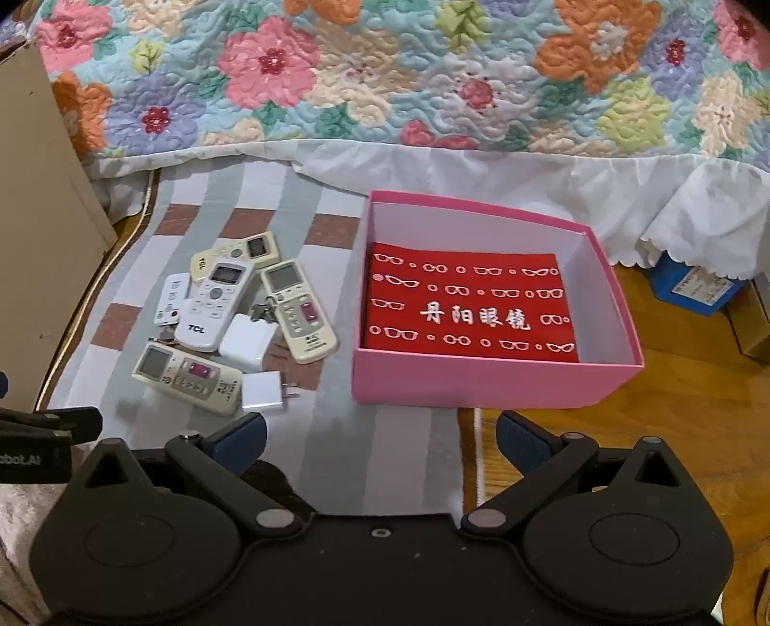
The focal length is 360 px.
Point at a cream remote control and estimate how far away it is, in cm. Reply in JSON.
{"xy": [306, 327], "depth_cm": 38.1}
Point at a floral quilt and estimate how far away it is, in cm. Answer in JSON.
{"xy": [148, 77], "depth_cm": 33.7}
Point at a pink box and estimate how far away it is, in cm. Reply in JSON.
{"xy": [410, 220], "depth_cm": 39.5}
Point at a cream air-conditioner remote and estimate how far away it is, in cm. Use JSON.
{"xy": [258, 248], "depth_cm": 44.4}
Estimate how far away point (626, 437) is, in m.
0.344
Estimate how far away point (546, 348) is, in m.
0.359
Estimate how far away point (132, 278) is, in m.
0.426
